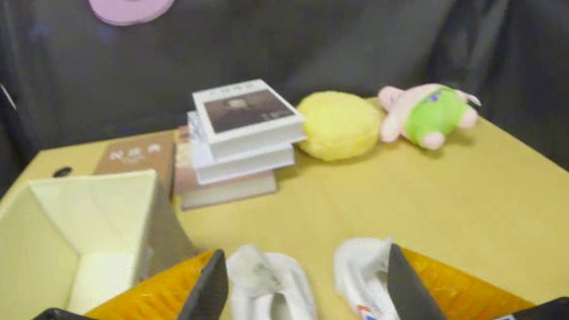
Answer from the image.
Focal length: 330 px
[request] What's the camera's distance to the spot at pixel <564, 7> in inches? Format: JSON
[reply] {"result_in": 24.2}
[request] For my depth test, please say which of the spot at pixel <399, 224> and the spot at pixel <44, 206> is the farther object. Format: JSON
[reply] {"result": "spot at pixel <399, 224>"}
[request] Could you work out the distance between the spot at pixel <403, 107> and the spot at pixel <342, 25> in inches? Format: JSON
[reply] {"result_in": 15.5}
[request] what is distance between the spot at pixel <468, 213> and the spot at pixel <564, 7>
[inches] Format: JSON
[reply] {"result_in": 33.8}
